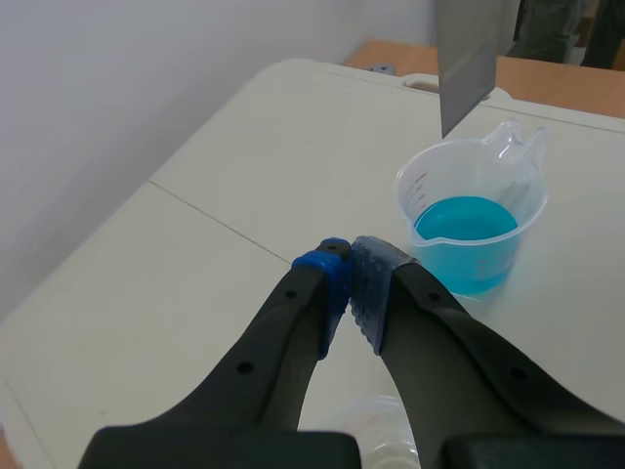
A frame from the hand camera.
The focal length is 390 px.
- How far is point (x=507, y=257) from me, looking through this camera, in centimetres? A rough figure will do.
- About 25 centimetres
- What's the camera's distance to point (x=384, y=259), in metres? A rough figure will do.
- About 0.08 metres
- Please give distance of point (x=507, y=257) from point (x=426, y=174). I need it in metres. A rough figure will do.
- About 0.08 metres
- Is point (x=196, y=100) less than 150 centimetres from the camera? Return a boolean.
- True
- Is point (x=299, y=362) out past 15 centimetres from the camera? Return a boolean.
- False
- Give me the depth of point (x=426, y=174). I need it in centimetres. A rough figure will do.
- About 29 centimetres
